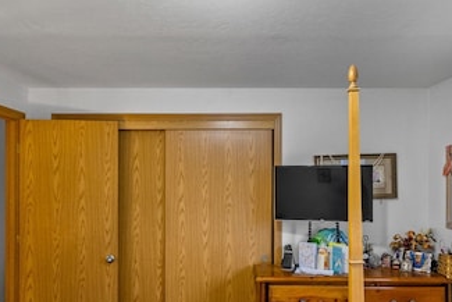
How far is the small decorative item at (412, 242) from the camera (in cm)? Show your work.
Edges: (391, 240), (436, 240)
True span ≈ 37.1 cm
Apparent span = 436 - 391 = 45 px
Focal length ≈ 400 px
Depth = focal length × true span / apparent span = 400 × 37.1 / 45 = 329.8 cm
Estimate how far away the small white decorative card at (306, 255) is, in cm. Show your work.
Edges: (308, 241), (308, 272)
True span ≈ 23.9 cm
Apparent span = 272 - 241 = 31 px
Depth = focal length × true span / apparent span = 400 × 23.9 / 31 = 308.4 cm
